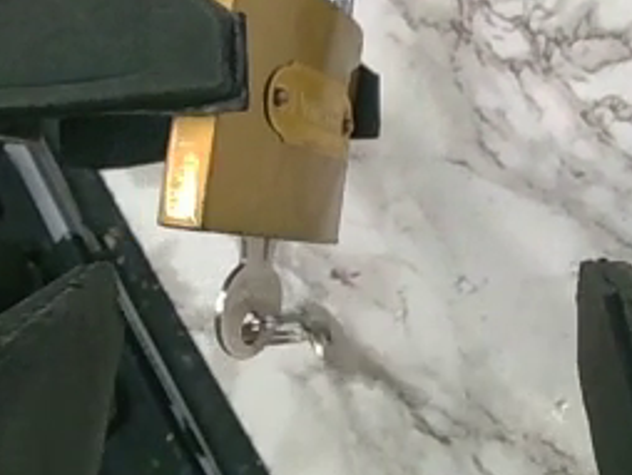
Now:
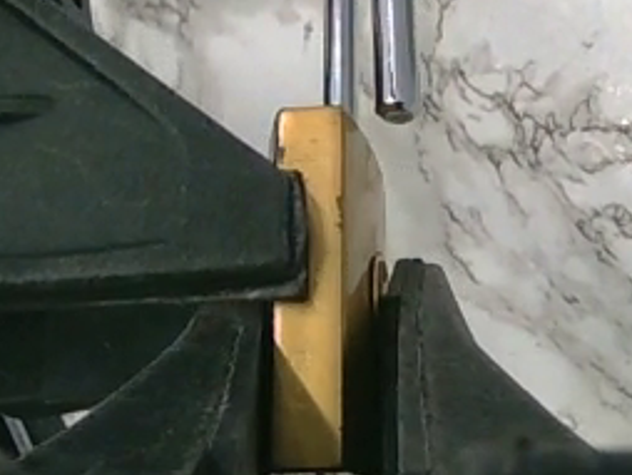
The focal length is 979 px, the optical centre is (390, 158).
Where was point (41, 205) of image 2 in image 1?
moved
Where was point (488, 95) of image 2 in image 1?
[509, 18]
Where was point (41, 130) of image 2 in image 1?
moved
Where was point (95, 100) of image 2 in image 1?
moved
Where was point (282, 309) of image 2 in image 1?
moved
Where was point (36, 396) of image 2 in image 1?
moved
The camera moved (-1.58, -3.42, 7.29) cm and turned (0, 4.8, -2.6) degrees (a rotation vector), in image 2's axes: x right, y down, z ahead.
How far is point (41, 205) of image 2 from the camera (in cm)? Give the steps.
In image 1: it moved, so can't triangulate
Depth: about 12.1 cm
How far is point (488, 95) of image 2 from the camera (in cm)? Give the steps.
In image 1: (509, 18)
Lens distortion: small
With the camera's turn undone = (509, 18) rotated by (0, -4.8, 2.6) degrees = (433, 23)
Shift in y = 23 - 95 = -72 px
Pixels from centre = 23 - 158 = -135 px
Depth = (focal length * move down - pixels from centre * move ahead) / shift = (979 * (-3.42) - (-135) * 7.29) / (-72) = (-3348.18 - (-984.15)) / (-72) = -2364.03 / (-72) = 32.8 cm
